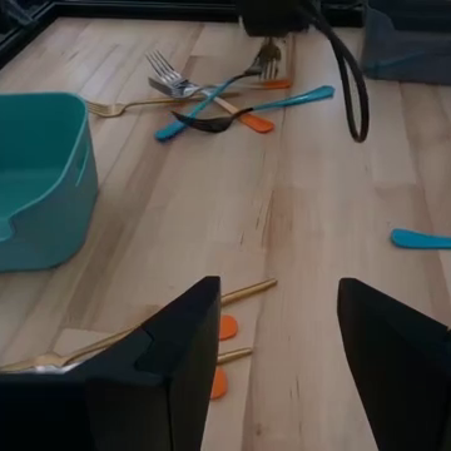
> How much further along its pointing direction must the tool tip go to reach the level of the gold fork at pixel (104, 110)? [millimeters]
Roughly 386 mm
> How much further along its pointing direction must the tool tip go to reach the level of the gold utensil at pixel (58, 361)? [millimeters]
Roughly 123 mm
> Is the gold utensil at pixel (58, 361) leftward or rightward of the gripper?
Left
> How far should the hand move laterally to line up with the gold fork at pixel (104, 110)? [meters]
0.176 m to the left
